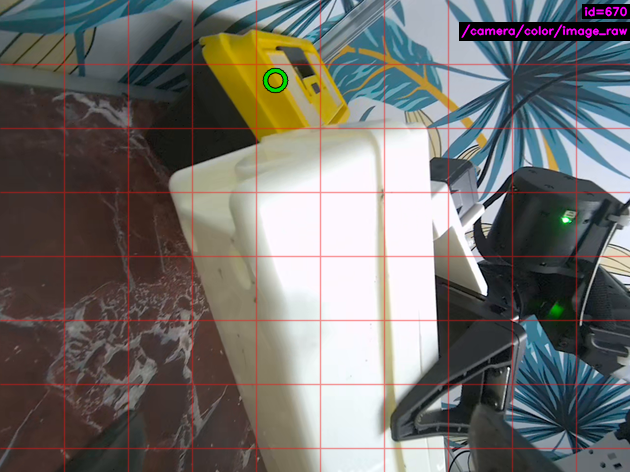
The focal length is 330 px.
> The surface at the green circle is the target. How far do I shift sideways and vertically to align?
31 millimeters left, 68 millimeters up
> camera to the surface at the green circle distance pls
342 millimeters
